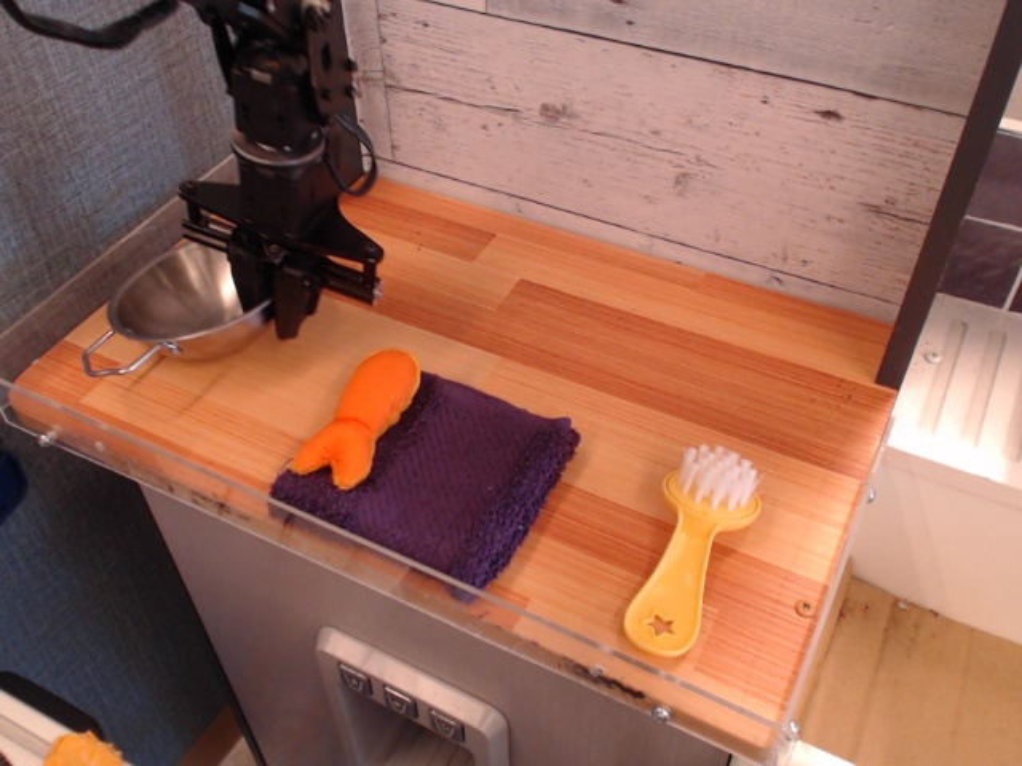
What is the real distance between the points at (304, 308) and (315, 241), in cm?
3.8
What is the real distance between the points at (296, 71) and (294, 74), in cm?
0.3
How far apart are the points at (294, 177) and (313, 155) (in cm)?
1.3
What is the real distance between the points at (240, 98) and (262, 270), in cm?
9.8
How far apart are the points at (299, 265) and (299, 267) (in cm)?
0.1
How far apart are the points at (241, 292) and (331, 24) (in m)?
0.147
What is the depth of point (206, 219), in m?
0.471
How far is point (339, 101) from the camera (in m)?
0.416
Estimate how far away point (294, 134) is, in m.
0.404
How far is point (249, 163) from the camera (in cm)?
40.8
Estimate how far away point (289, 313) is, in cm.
47.1
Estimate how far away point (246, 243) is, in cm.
45.8
